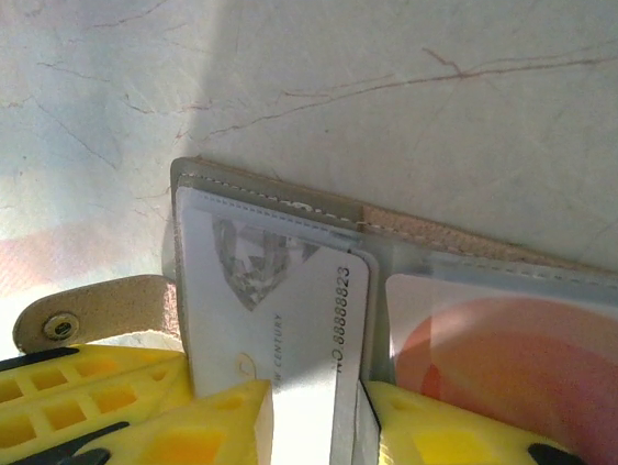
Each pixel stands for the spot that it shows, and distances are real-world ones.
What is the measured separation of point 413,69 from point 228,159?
0.169 ft

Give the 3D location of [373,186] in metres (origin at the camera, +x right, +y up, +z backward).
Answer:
(0.013, 0.009, -0.084)

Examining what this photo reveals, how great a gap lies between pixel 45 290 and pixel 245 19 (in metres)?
0.190

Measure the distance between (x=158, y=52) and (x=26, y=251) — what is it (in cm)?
16.1

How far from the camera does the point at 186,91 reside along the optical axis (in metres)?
0.110

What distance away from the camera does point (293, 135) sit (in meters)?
0.092

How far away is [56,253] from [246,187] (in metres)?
0.135

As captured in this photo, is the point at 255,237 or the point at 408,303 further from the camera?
the point at 255,237

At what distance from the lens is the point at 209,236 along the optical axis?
11.7 centimetres

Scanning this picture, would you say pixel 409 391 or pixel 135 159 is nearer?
pixel 409 391

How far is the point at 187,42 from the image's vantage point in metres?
0.105

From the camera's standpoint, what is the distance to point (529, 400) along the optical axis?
75mm

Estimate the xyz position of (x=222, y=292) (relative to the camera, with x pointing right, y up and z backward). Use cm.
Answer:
(-2.4, -1.7, -11.9)

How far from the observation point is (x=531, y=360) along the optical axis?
73 millimetres

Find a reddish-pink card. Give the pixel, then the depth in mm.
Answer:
(536, 360), 72 mm

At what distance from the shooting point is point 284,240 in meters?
0.101

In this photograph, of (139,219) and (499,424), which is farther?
(139,219)

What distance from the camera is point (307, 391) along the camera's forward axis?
0.105 metres
